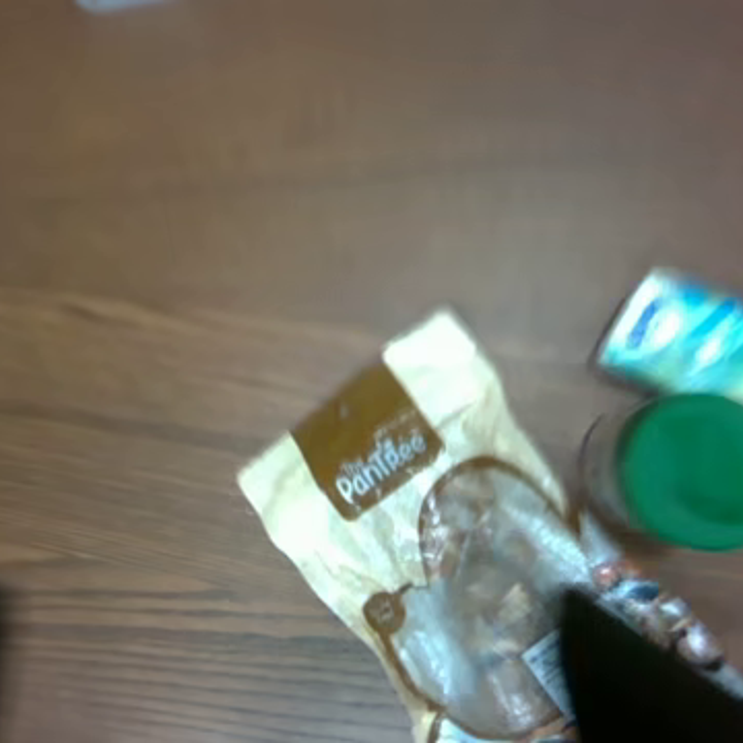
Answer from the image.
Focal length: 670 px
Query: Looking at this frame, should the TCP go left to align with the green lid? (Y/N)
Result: N
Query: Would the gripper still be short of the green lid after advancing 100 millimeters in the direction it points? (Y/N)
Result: Y
